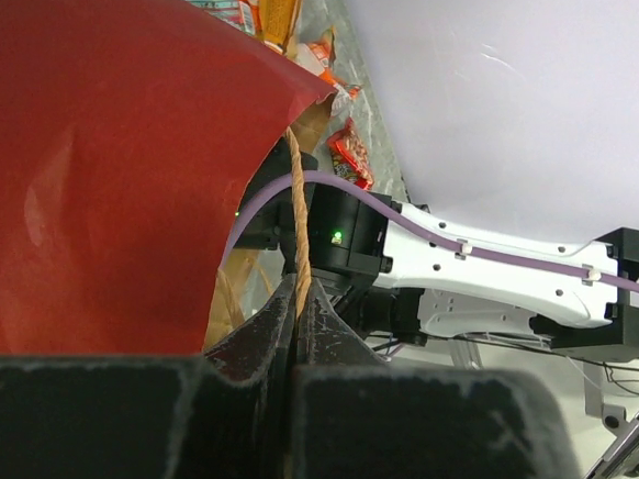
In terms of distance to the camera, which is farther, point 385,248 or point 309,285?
point 385,248

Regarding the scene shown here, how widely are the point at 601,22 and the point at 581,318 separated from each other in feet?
1.548

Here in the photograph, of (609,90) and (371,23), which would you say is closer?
(609,90)

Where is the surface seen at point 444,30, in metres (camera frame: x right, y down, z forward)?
(0.203, -0.341, 0.690)

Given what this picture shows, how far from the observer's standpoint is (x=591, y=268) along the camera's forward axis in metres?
0.316

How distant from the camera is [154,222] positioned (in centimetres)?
17.0

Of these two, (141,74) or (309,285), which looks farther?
(141,74)

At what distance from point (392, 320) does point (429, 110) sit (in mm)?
390

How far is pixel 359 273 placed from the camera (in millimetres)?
317

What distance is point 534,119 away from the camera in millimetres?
682

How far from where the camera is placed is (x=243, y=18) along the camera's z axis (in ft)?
1.522

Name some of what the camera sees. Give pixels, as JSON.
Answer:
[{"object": "thin twisted orange-brown cord handle", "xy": [300, 208]}]

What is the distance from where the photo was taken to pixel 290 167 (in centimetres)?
25.2

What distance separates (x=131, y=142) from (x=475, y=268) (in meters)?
0.250

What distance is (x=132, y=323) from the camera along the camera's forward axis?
169 mm

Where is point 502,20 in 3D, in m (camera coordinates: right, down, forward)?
(0.275, -0.330, 0.634)

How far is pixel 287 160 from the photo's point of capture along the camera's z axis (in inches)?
9.88

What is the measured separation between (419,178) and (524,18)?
1.099ft
